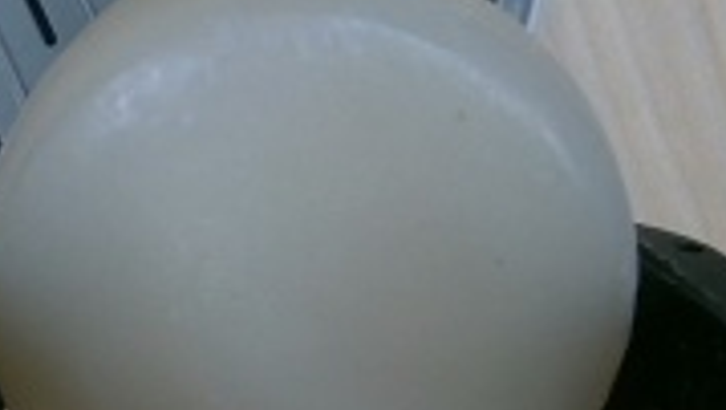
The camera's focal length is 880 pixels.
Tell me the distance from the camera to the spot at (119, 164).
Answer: 2.9 inches
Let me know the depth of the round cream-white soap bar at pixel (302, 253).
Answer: 3.0 inches
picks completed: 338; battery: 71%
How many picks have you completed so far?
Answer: 338 picks
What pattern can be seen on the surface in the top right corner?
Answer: It has faint, pale streaks like wood grain.
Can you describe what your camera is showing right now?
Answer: A smooth, rounded, off-white object fills most of the view, with a pale wood-like surface, a dark item and a bit of grey slotted material around its edges.
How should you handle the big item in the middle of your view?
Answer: Grip it gently but securely around its sides, since its smooth surface could be slippery.
